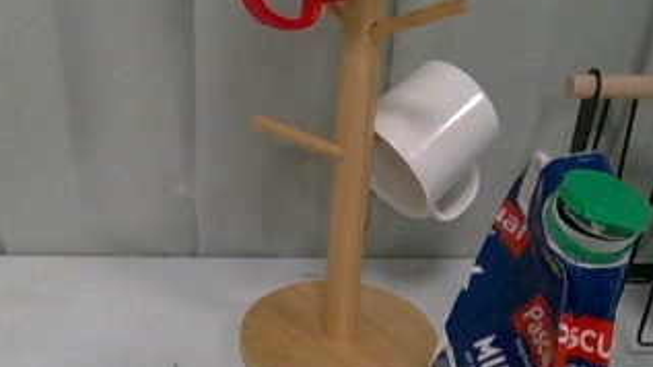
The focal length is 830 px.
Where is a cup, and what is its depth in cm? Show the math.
Position in the image: (437, 122)
Opposite edges: (405, 213), (456, 67)
Span in pixels = √((456 - 405)² + (213 - 67)²) = 155 px
True span ≈ 8.9 cm
Distance from the camera = focal length · true span / span in pixels = 830 · 8.9 / 155 = 47.7 cm
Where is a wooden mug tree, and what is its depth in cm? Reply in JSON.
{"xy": [340, 345], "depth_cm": 52.1}
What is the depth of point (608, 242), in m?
0.262
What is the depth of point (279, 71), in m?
0.523
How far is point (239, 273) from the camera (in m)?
0.617
